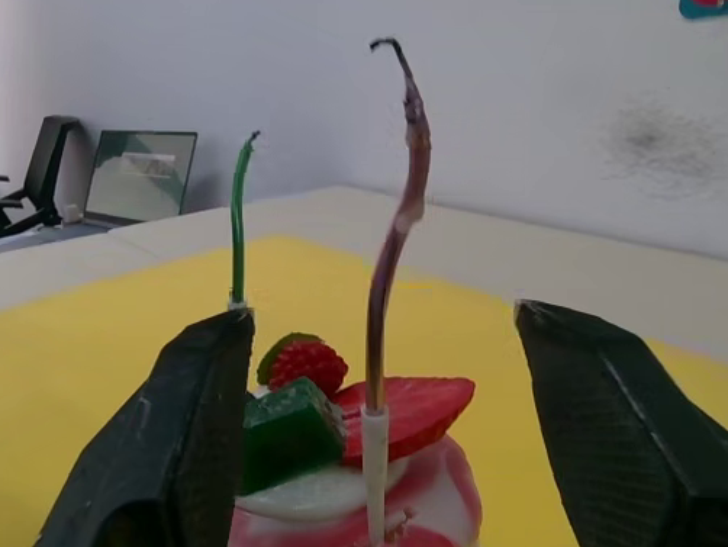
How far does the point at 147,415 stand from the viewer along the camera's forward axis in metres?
0.066

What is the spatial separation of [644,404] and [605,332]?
0.051ft

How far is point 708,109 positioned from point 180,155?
0.952 meters

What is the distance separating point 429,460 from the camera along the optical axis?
13.9cm

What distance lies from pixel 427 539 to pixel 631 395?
76 mm

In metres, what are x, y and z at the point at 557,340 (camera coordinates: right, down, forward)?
(0.030, 0.010, 0.088)

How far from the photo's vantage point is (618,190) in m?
0.644

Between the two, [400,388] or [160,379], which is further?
[400,388]

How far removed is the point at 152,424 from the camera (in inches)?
2.54

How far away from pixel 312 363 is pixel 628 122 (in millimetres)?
589

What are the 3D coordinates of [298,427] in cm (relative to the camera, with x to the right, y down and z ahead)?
(-1.5, 3.5, 12.8)

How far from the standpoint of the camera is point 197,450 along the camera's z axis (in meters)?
0.065

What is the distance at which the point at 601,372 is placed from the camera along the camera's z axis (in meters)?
0.074

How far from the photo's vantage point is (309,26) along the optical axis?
890 millimetres

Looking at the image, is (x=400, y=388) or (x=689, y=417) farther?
(x=400, y=388)

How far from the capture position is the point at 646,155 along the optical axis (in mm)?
617

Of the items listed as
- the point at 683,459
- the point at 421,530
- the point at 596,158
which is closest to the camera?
the point at 683,459

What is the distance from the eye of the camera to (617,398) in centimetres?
7.0

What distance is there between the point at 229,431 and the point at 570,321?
55 mm

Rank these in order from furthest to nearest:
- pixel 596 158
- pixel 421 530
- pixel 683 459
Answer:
1. pixel 596 158
2. pixel 421 530
3. pixel 683 459

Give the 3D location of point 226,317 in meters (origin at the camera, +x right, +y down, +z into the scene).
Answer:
(-0.024, 0.008, 0.099)

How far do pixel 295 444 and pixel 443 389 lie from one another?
40 mm
